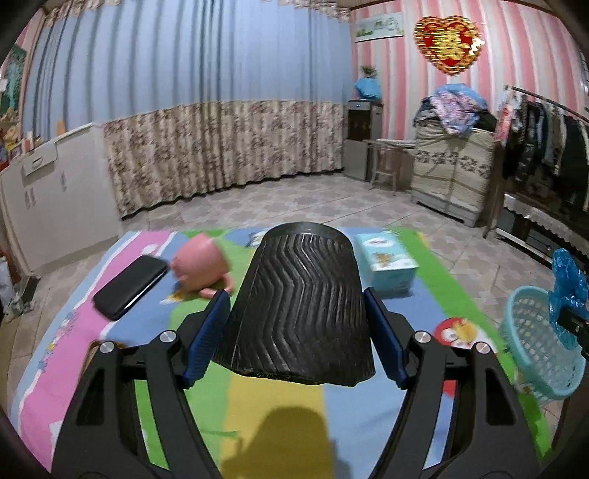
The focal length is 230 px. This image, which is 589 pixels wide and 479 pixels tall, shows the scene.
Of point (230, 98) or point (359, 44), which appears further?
point (359, 44)

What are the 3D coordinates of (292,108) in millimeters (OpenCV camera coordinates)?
(-18, -1452, 2359)

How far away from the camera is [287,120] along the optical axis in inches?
94.32

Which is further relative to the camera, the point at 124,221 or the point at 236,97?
the point at 236,97

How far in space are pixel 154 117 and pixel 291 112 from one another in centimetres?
150.4

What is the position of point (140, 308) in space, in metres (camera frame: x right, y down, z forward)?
(-0.229, 0.111, 0.270)

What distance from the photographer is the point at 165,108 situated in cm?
162.5

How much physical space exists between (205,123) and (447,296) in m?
2.272

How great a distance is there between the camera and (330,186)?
2.436 meters

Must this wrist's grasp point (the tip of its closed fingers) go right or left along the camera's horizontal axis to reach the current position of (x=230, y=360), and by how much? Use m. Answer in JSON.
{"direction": "left", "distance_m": 0.023}

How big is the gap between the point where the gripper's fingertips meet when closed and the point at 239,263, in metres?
0.267

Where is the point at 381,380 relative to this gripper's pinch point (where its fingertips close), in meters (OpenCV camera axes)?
(0.092, 0.119, 0.060)

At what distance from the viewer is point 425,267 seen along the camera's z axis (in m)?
0.363

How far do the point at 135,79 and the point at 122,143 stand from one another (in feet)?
2.039

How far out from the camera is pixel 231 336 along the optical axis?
0.082 meters

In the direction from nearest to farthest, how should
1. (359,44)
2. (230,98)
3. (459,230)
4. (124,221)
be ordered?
(459,230) < (124,221) < (230,98) < (359,44)

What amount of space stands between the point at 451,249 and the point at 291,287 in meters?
1.626

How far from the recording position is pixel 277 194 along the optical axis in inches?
87.35

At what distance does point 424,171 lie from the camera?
1.831 metres

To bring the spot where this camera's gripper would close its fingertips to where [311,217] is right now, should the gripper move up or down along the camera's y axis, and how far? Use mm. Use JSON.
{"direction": "up", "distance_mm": 165}

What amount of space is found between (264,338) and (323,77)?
3.030m

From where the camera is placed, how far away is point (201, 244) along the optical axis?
30.9 centimetres

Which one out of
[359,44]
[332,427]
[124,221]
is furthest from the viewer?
[359,44]

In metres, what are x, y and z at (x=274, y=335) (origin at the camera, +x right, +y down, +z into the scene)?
(-0.007, 0.036, 0.075)

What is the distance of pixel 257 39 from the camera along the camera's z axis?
1.747 meters

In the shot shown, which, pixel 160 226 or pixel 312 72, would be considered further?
pixel 312 72

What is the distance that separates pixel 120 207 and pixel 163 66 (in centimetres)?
139.4
